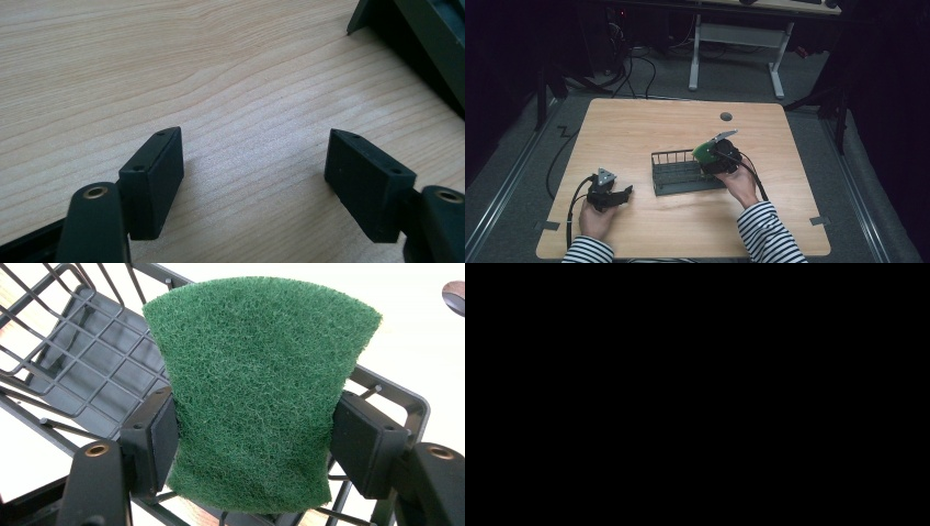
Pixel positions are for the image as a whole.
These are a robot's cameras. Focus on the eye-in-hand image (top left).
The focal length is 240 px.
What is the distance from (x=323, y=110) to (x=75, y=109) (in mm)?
131

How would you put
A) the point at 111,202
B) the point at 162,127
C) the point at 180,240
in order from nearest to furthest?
the point at 111,202, the point at 180,240, the point at 162,127

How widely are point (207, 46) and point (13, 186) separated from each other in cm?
12.0

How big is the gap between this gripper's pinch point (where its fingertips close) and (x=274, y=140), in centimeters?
1.2

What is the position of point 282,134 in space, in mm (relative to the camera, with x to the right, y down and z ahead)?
(25, 1, 119)

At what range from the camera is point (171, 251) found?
3.68 inches

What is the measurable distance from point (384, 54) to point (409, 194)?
4.58 inches

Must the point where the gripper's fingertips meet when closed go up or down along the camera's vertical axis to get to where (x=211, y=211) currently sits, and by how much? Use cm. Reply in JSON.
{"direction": "down", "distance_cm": 2.7}

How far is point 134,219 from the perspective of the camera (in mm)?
66

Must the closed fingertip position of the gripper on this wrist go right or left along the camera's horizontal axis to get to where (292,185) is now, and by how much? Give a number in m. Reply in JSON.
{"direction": "right", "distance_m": 0.017}

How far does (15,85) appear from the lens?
0.131m

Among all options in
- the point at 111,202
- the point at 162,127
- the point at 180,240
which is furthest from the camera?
the point at 162,127

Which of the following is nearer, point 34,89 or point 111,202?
point 111,202

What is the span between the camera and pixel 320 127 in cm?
12.1

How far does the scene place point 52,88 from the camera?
13.1 centimetres

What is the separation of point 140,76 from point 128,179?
89 millimetres

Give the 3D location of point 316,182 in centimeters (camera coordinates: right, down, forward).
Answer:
(3.8, 2.3, 10.8)

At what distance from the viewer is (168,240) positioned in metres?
0.095

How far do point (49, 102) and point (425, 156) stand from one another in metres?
0.193

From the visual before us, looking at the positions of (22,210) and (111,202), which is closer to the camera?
(111,202)

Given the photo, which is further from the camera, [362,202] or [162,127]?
[162,127]

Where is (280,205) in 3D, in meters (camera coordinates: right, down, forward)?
(0.020, 0.032, 0.103)

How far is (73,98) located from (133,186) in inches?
3.68

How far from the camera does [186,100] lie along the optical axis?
0.421 feet

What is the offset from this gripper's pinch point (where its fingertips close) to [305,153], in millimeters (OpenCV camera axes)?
(25, 3, 1)

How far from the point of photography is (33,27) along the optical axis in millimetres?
155

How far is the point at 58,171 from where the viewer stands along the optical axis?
0.108m
